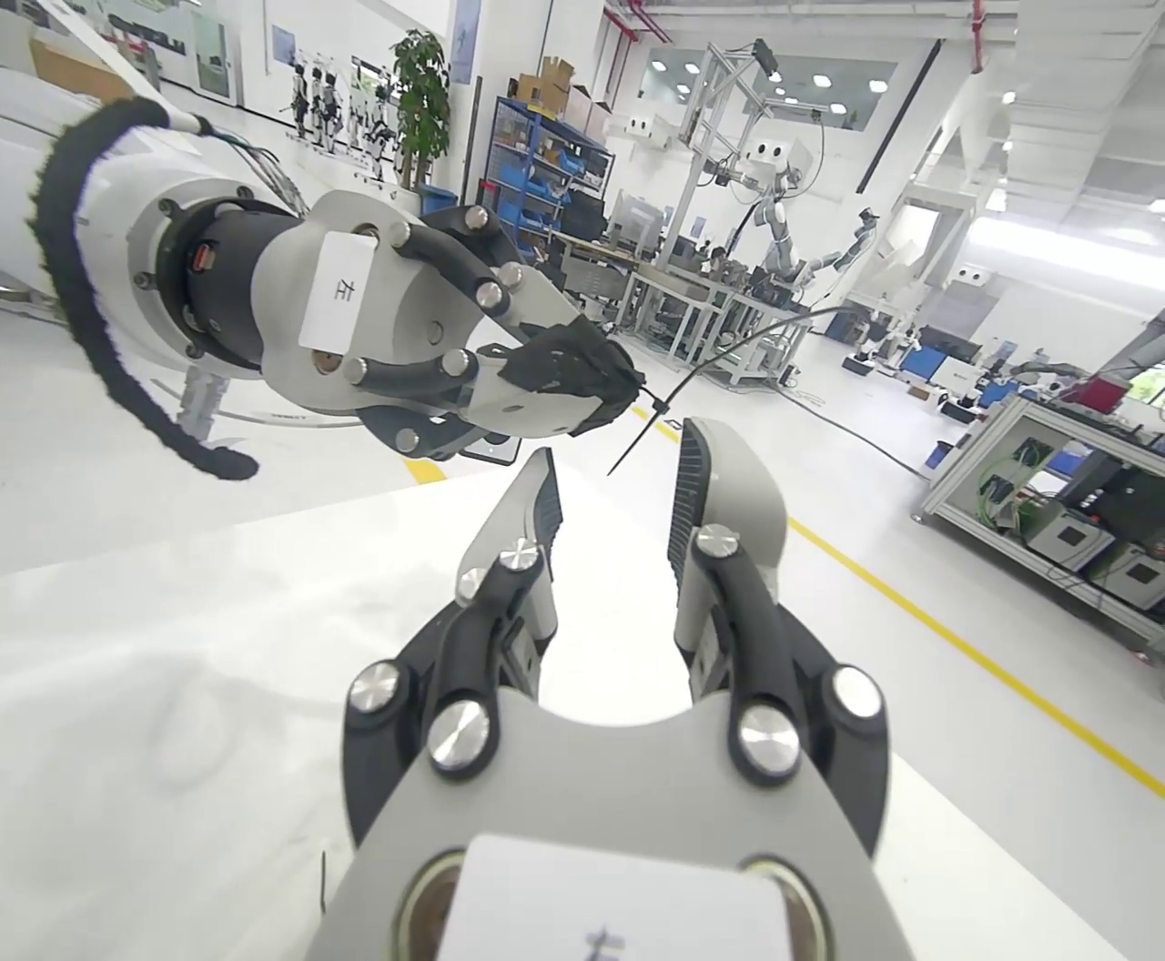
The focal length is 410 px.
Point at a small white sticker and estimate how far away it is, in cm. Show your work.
Position in the image: (334, 290)
Endpoints: (322, 351), (351, 235)
Size in the image = √((351 − 322)² + (351 − 235)²) = 120 px
Real size ≈ 3.9 cm
Depth = focal length × real size / size in the image = 410 × 3.9 / 120 = 13.3 cm
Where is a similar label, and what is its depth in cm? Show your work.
Position in the image: (599, 910)
Endpoints: (453, 898), (783, 898)
Size in the image = 783 − 453 = 330 px
Real size ≈ 3.4 cm
Depth = focal length × real size / size in the image = 410 × 3.4 / 330 = 4.2 cm
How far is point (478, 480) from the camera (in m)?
0.513
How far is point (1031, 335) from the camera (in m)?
4.885
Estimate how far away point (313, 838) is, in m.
0.214
